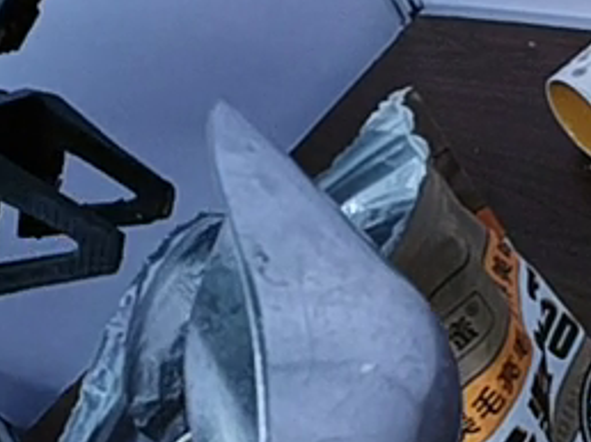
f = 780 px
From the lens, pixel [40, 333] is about 82.0 centimetres away.
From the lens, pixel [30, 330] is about 81.4 centimetres away.
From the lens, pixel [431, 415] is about 10.8 centimetres away.
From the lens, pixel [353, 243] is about 12.2 centimetres away.
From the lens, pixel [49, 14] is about 74.1 centimetres away.
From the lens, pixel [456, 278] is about 23.6 centimetres away.
